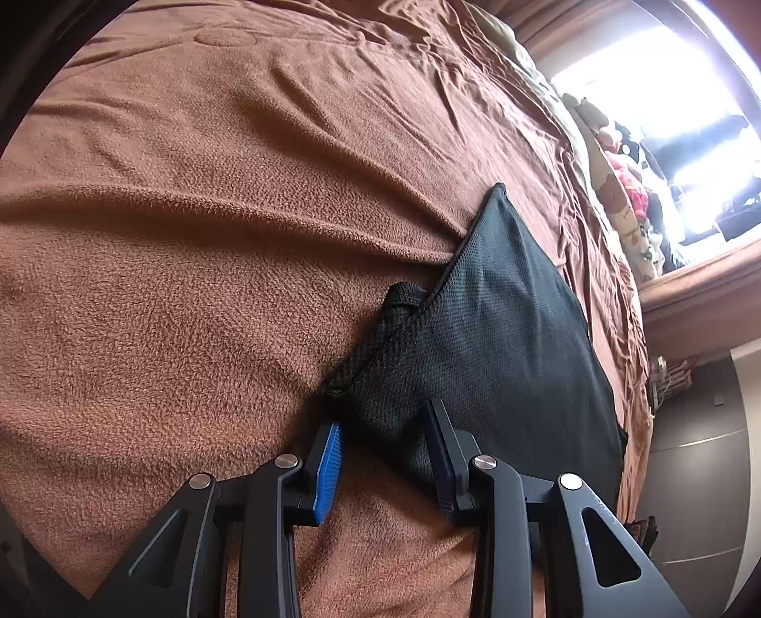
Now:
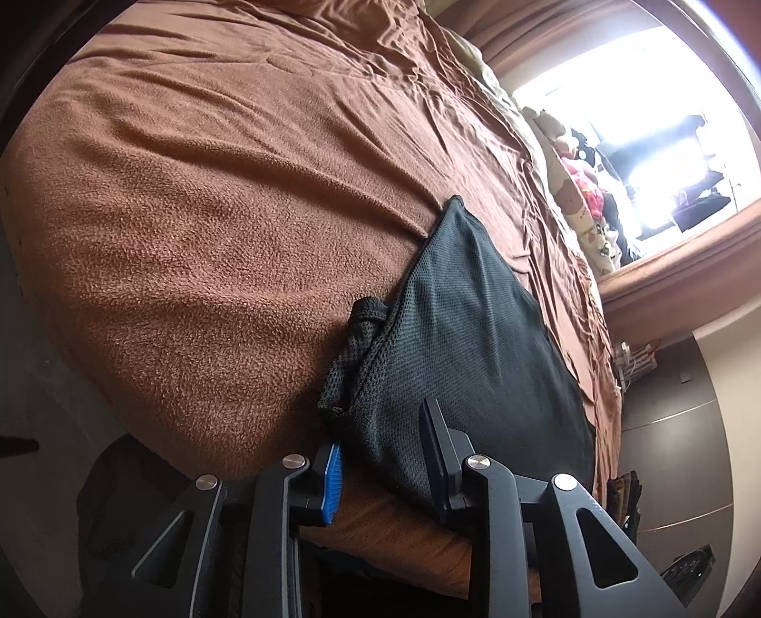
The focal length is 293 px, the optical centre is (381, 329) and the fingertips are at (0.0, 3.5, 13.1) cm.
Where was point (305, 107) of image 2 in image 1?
[212, 83]
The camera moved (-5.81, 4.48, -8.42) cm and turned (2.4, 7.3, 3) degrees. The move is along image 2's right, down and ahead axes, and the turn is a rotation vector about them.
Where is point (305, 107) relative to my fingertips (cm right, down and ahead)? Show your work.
Same point in image 1: (212, 83)
Lens distortion: too large to triangulate
Estimated depth ≈ 18.0 cm
Right of the camera ≈ -6.2 cm
Down from the camera ≈ -18.0 cm
From the fingertips = (right, down, depth) − fingertips = (-6.2, -18.0, 18.0) − (0.0, 3.5, 13.1) = (-6.2, -21.5, 4.9) cm
Between the fingers? no
